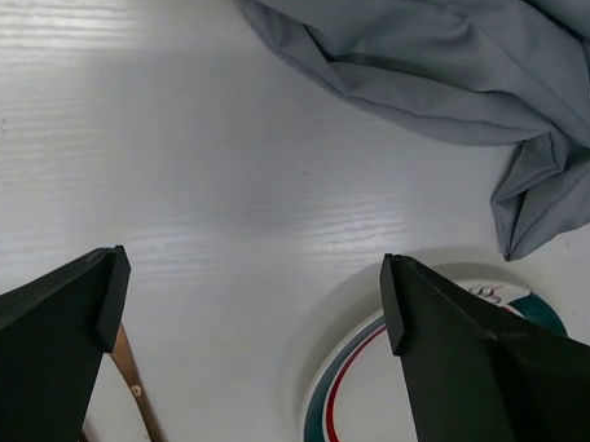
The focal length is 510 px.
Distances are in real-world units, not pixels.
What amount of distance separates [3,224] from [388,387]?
263 millimetres

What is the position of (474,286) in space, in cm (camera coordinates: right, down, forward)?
(11.3, 4.1, 32.6)

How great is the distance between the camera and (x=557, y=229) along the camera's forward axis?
0.33m

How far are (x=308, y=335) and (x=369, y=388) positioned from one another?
0.207 feet

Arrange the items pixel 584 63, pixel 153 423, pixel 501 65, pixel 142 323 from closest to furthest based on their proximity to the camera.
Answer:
1. pixel 501 65
2. pixel 584 63
3. pixel 142 323
4. pixel 153 423

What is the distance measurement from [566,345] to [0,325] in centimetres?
9.6

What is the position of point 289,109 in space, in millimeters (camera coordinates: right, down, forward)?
(-3, -59, 266)

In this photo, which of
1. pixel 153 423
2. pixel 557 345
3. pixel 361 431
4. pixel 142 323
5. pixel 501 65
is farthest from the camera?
pixel 361 431

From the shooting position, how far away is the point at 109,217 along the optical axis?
0.27 metres

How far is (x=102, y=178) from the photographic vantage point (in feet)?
0.84

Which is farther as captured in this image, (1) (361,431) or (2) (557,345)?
(1) (361,431)

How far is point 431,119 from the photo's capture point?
0.26m

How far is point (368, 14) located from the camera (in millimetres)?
221

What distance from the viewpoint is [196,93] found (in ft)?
0.83

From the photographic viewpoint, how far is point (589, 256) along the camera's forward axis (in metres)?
0.36

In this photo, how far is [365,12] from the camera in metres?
0.22

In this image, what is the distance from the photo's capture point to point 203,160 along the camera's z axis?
0.875ft

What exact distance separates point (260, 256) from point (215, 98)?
0.312ft

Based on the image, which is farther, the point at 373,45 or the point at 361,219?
the point at 361,219

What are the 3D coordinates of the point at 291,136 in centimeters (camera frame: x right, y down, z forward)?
(-0.2, -4.6, 27.3)

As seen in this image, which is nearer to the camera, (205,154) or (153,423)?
(205,154)

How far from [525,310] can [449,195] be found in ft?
0.33

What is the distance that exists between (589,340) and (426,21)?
29.4 cm
